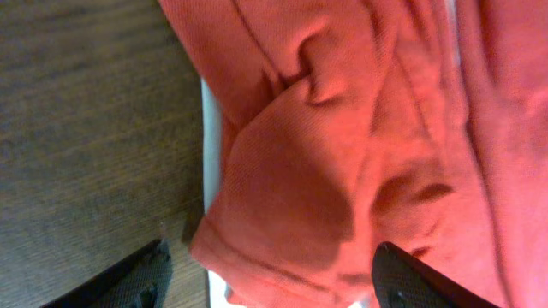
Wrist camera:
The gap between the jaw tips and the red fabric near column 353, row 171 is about 4.2 centimeters.
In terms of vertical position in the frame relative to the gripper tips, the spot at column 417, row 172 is further up.
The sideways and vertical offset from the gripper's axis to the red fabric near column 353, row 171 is 3.0 centimeters to the right and 2.3 centimeters up.
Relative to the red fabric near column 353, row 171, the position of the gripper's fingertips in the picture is lower.
